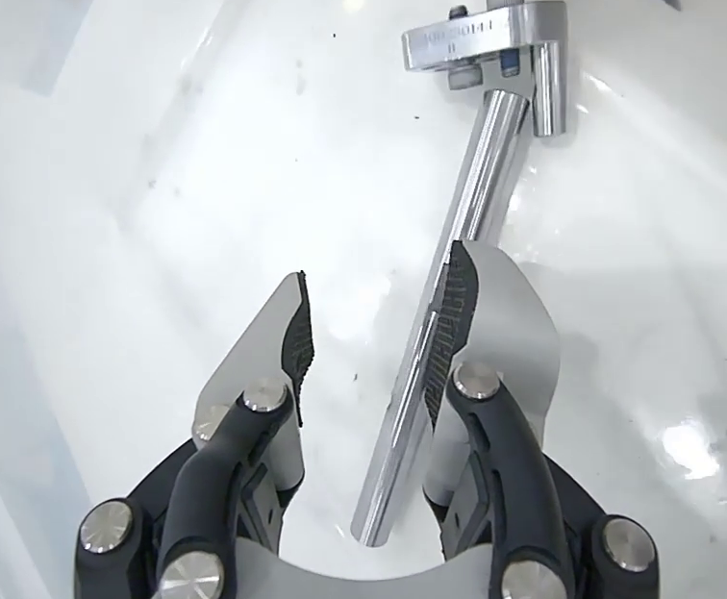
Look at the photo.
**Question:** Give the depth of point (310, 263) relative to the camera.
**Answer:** 183 mm.

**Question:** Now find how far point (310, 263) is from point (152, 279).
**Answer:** 97 mm.

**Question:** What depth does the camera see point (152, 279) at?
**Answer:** 232 mm.

